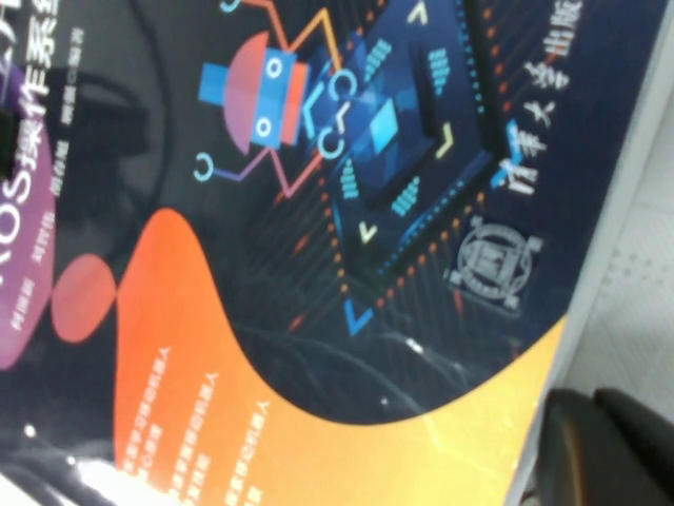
Q: I'm checking: the surface at [363, 288] further than 70 mm from the camera? Return a boolean.
A: True
Q: is the surface at [261, 367] nearer to camera compared to the surface at [526, 285]
Return a boolean.
A: False
Q: What is the distance between the camera and the surface at [415, 462]? No need to be exact.
A: About 128 mm.
Q: Is the surface at [535, 149] or the surface at [328, 453] the nearer one?
A: The surface at [535, 149].
Q: If I'm looking through this camera, how far away is the surface at [292, 229]? No need to be exact.
A: About 140 mm.
Q: how far apart the surface at [363, 288] and the surface at [261, 367]
No need to be exact.
A: About 33 mm.
